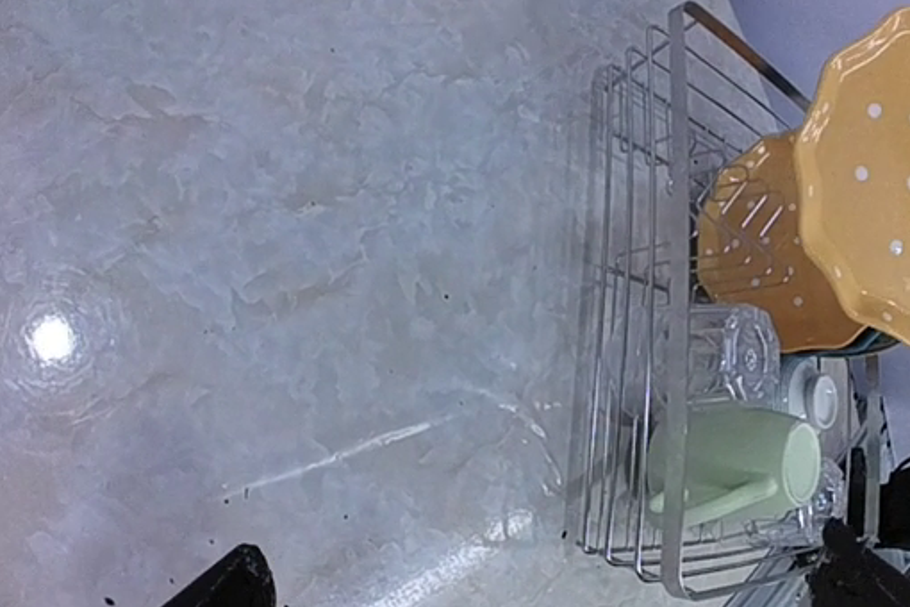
- Which way should the gripper drift, right or left, to steer clear of the dish rack @ (684, 106)?
(A) left
(B) right
- A
- Where should a highlight box go to cover the mug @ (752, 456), right or left?
(A) left
(B) right
- B
